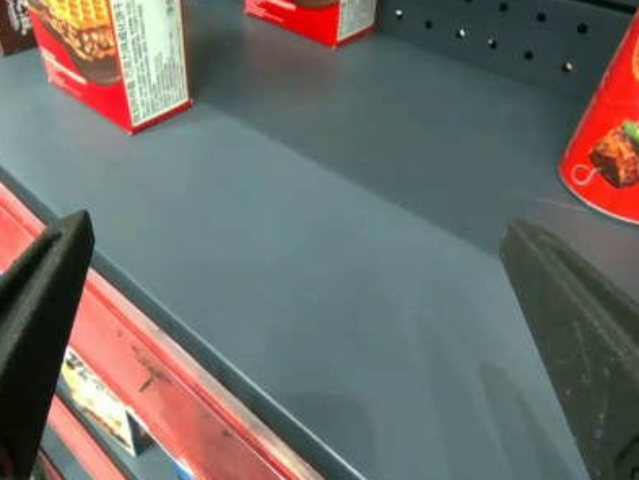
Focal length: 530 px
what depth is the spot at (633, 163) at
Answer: The camera is 0.264 meters from the spot at (633, 163).
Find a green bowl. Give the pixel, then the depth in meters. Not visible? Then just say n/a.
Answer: n/a
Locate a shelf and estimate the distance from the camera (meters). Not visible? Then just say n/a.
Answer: (312, 233), 0.260 meters
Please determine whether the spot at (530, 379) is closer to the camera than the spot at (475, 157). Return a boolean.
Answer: True
